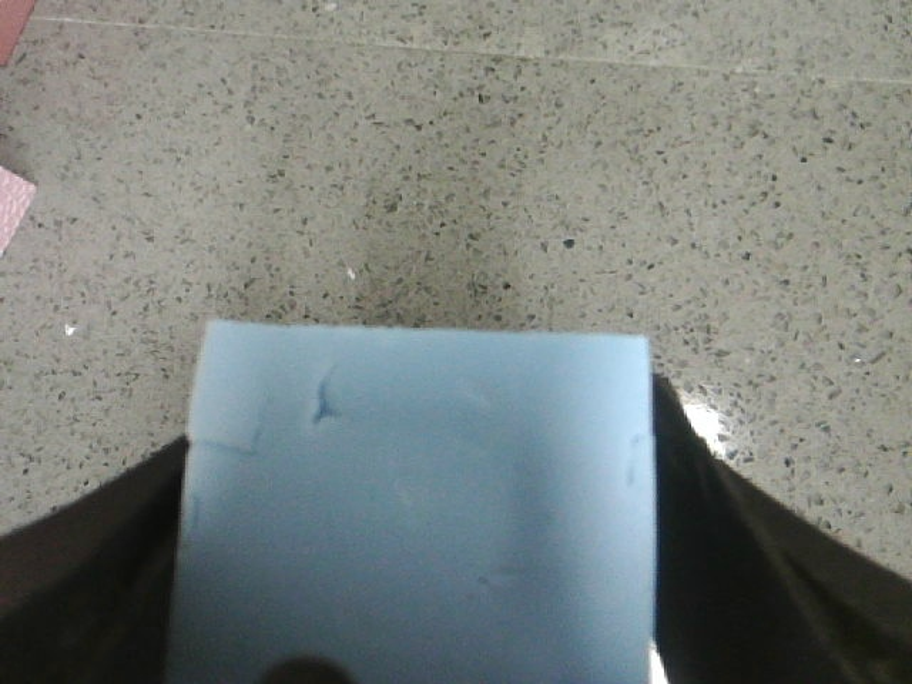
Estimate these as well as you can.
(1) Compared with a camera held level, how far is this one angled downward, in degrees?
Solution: 77
